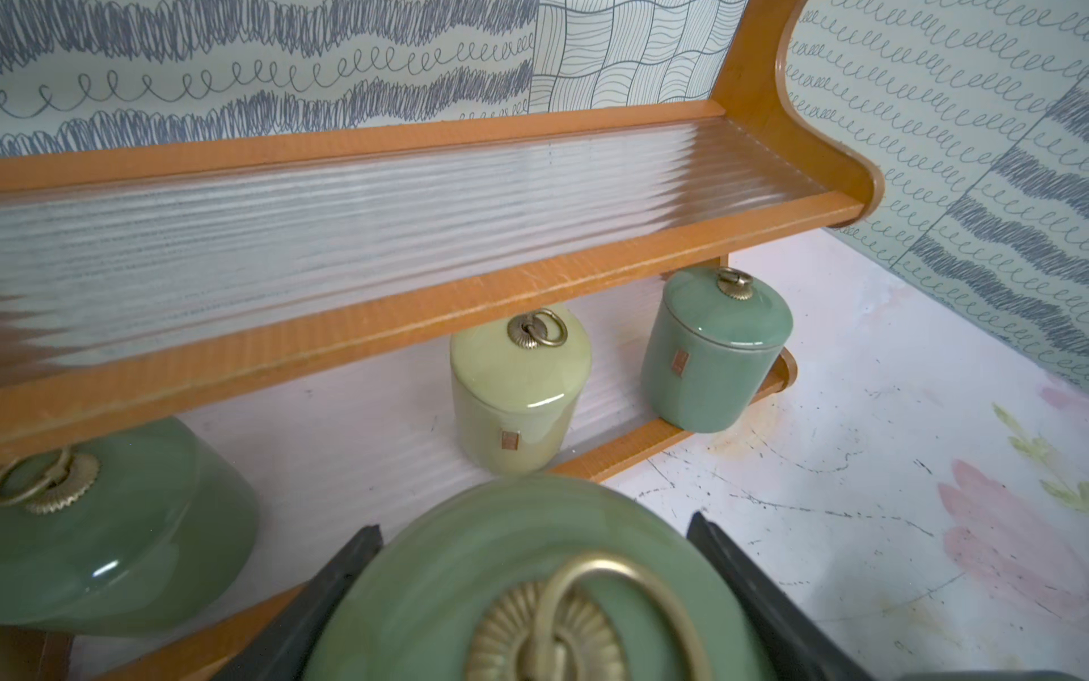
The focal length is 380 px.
Depth-wise, the green canister seen at (126, 514) or the sage canister seen at (724, 322): which comes first?

green canister

What's the end-to-end length of the sage canister seen at (724, 322) in mm? Leave out the unit.

107

